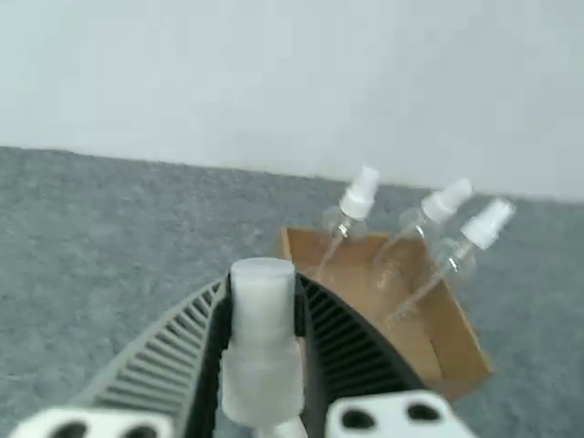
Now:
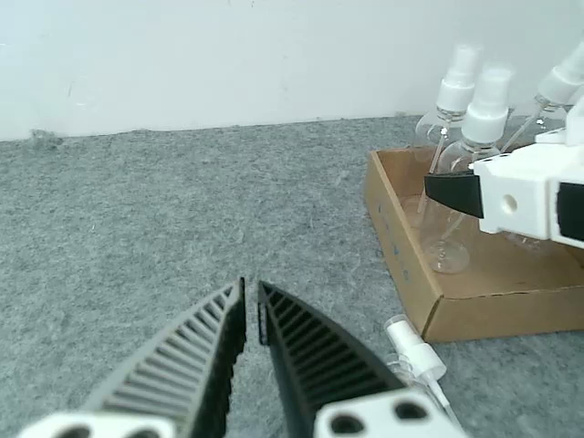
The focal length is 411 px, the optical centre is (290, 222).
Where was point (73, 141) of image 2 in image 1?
out of view
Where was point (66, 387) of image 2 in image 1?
out of view
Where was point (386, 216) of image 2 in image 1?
hidden
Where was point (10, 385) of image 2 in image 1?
out of view
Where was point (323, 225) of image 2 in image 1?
hidden
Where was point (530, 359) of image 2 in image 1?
hidden
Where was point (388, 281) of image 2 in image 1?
hidden
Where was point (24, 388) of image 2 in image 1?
out of view
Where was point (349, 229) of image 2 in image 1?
hidden
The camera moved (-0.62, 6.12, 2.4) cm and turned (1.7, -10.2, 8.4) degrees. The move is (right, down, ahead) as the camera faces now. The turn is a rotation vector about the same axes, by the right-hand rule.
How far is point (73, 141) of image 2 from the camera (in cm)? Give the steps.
Same point in image 1: out of view, so can't triangulate
Estimated depth ≈ 39.2 cm
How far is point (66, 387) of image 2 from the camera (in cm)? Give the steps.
Same point in image 1: out of view, so can't triangulate
Estimated depth ≈ 23.6 cm
